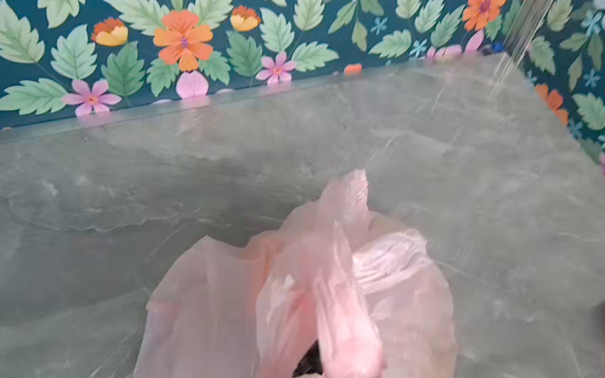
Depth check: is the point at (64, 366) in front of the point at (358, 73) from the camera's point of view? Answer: yes
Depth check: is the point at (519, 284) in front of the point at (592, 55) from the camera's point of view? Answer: yes
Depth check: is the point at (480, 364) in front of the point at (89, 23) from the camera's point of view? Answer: yes
